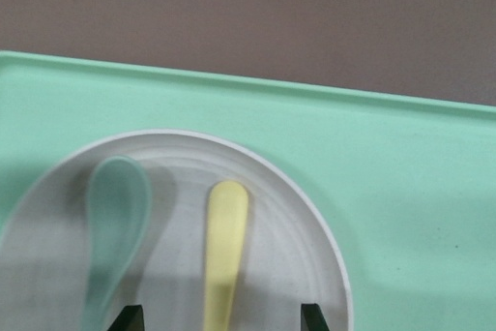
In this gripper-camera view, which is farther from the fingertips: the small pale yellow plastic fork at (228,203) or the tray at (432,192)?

The tray

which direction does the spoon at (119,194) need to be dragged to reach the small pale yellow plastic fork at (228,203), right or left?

Right

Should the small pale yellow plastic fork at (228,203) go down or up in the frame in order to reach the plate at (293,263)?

Down

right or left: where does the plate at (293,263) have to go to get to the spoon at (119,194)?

Left

